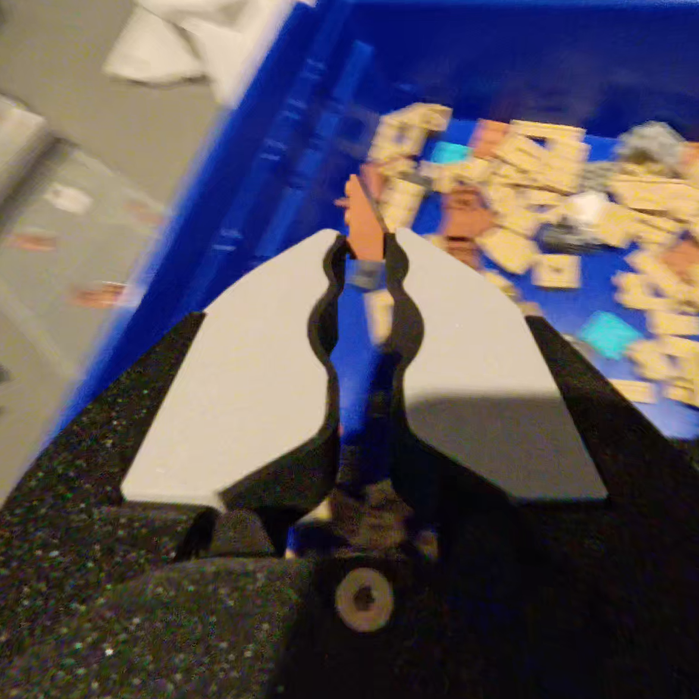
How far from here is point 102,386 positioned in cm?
17.8

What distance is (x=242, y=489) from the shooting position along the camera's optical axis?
69 millimetres

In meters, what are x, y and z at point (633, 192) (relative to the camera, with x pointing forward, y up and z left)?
(0.208, 0.074, -0.132)

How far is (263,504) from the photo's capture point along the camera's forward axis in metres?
0.072

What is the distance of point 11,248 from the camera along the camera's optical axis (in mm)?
364

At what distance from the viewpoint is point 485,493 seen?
0.068 metres

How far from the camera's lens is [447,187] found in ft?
0.807

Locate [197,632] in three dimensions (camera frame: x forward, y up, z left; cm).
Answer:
(5.3, -2.7, 1.5)

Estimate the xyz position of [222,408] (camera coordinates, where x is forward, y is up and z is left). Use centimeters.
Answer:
(7.8, -0.8, 2.0)

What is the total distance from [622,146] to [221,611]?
0.820 feet

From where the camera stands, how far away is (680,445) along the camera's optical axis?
14.5cm

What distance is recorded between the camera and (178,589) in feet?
0.183

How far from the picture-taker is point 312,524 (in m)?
0.236
